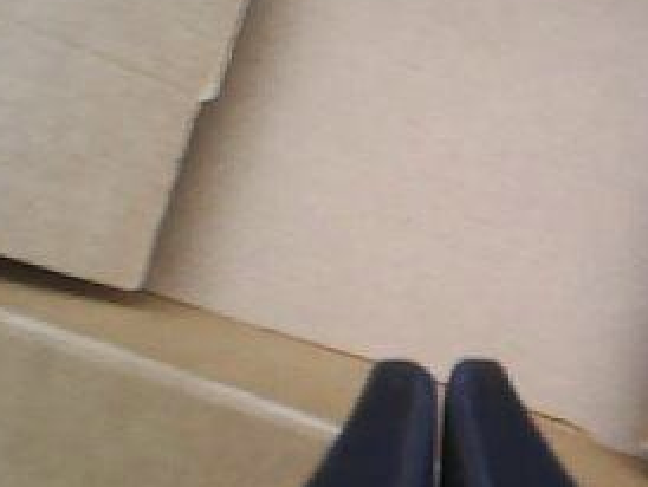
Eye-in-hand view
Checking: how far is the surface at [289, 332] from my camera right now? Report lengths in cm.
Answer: ~37 cm
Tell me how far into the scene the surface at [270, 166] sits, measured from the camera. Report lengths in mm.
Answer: ~381 mm
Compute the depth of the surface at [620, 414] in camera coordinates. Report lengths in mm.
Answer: ~351 mm
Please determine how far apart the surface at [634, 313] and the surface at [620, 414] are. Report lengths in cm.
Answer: ~3 cm
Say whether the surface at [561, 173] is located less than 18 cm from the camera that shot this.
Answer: no
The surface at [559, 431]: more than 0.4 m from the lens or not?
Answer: no
